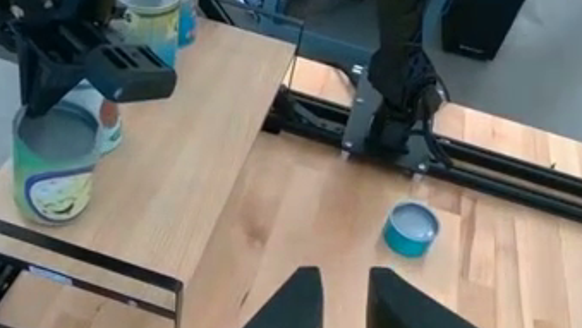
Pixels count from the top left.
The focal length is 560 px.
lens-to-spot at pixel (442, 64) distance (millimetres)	2618
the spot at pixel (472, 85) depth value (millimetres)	2537
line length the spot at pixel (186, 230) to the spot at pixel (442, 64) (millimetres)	2342
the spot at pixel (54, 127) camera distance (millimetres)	420
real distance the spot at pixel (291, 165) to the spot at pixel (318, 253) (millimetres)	147
